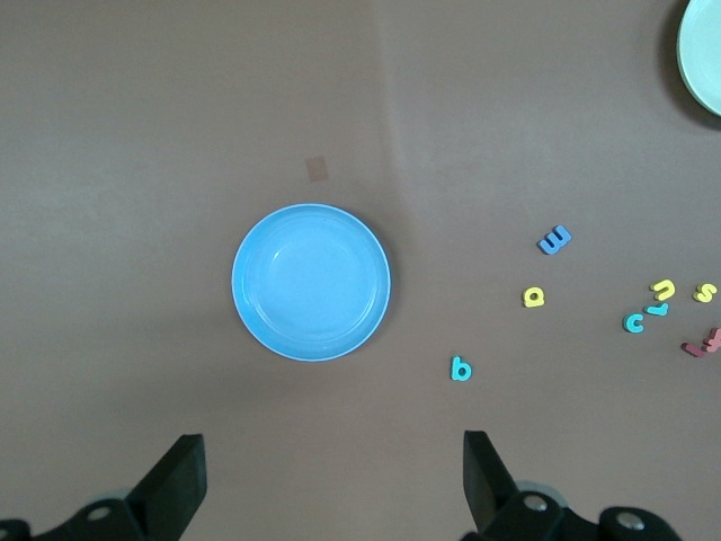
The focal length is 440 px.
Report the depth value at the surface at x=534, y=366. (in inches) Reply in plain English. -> The z-distance from the camera to the surface at x=534, y=366 is 22.7in.
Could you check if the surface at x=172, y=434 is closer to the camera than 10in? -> no
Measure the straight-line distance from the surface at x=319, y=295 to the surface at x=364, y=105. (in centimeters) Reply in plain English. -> Taking depth into account, the surface at x=319, y=295 and the surface at x=364, y=105 are 24.5cm apart.
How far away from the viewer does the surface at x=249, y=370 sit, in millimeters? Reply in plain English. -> In this image, the depth of the surface at x=249, y=370 is roughly 580mm.
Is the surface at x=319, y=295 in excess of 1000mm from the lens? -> no
